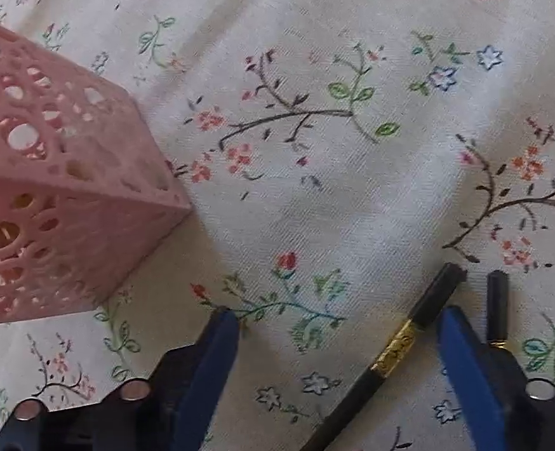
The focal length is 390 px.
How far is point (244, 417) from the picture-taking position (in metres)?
0.131

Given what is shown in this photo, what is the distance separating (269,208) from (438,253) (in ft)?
0.187

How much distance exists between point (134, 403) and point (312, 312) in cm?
6.6

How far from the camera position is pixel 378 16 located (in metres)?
0.123

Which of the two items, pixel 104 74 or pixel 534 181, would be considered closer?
pixel 534 181

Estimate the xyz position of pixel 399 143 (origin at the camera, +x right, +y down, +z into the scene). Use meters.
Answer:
(0.038, -0.026, 0.119)

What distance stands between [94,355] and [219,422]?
66 mm

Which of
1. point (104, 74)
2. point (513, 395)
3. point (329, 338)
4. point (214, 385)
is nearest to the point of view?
point (513, 395)

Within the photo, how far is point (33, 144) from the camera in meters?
0.080

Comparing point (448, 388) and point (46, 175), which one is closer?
point (46, 175)

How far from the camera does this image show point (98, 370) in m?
0.155

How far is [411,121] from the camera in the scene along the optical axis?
11.8cm

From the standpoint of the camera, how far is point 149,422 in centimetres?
7.4

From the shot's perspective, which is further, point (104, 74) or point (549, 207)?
point (104, 74)

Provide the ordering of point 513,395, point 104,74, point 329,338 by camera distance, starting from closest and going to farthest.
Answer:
point 513,395, point 329,338, point 104,74

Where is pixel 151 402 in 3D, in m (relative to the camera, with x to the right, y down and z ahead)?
(-0.029, 0.039, 0.078)

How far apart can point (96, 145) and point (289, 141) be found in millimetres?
64

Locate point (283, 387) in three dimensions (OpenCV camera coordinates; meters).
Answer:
(0.001, 0.055, 0.126)

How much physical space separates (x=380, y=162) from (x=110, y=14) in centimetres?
15.6

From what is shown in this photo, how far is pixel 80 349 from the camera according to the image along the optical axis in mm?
159

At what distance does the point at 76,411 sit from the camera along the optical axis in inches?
3.05

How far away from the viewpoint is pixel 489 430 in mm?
66

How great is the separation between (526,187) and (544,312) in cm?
4.1
